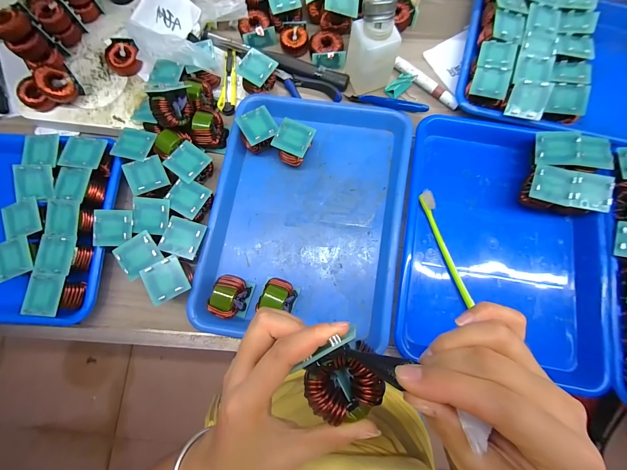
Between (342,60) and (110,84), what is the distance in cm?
34.6

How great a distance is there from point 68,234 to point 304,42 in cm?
42.0

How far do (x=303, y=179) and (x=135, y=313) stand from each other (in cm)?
28.8

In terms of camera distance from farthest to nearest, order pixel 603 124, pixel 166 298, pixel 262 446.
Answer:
1. pixel 603 124
2. pixel 166 298
3. pixel 262 446

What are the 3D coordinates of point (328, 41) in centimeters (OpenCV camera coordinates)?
(2.3, -29.6, 40.6)

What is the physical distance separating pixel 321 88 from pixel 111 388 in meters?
1.303

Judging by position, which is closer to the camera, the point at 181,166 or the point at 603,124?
the point at 181,166

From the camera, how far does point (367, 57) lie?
34.3cm

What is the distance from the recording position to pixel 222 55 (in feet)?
1.379

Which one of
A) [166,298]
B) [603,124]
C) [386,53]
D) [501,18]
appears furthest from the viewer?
[603,124]

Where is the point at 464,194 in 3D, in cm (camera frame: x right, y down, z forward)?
(21.4, -5.7, 37.5)

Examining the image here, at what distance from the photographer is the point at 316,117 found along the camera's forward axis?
38.8 cm

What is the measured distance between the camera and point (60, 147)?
346 millimetres

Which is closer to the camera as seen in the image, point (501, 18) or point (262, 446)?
point (262, 446)

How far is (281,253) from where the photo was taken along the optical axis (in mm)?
361

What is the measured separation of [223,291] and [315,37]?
398 mm

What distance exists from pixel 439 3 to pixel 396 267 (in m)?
0.454

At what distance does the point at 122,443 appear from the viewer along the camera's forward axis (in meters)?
0.993

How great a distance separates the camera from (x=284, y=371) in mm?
148

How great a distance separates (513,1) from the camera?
15.28 inches

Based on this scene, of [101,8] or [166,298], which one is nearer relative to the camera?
[166,298]

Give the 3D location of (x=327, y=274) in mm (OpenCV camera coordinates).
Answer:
(19, 53, 353)

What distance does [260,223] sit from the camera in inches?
14.59
